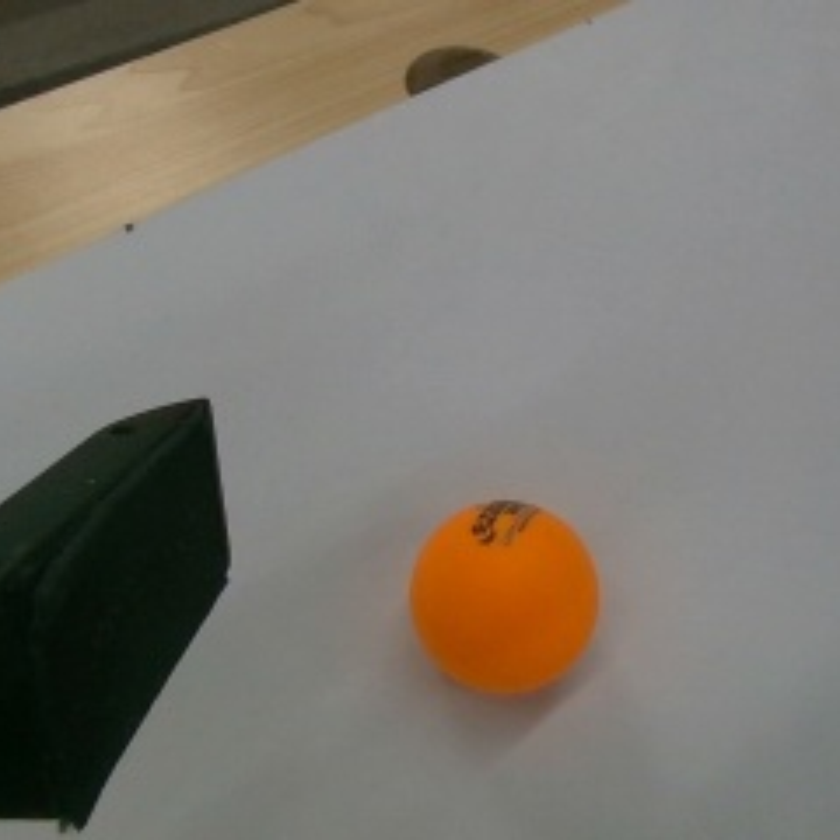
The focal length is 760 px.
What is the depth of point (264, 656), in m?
0.172
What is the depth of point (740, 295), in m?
0.242
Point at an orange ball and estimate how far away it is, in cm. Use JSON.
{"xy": [505, 593], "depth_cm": 14.9}
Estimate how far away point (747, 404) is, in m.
0.221
